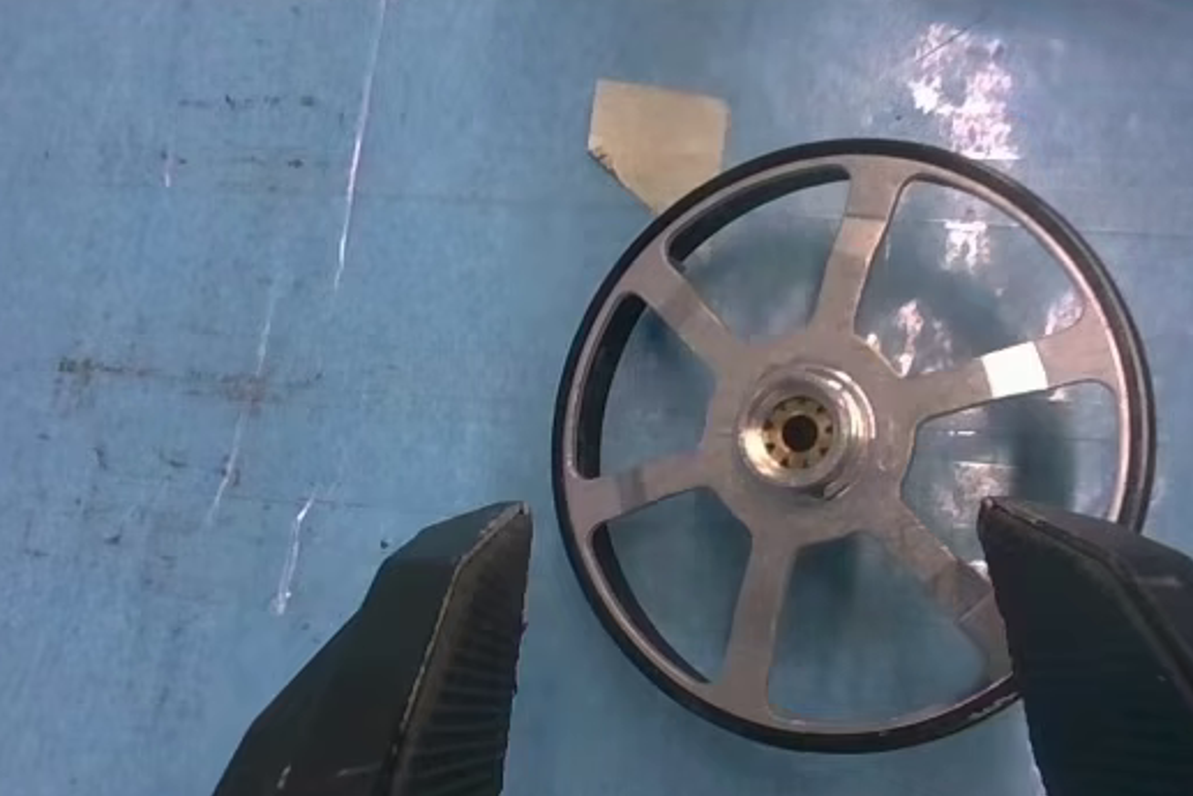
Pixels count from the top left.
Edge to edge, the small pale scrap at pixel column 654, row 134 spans 2.4 cm.
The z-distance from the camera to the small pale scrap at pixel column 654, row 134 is 15.7 cm.
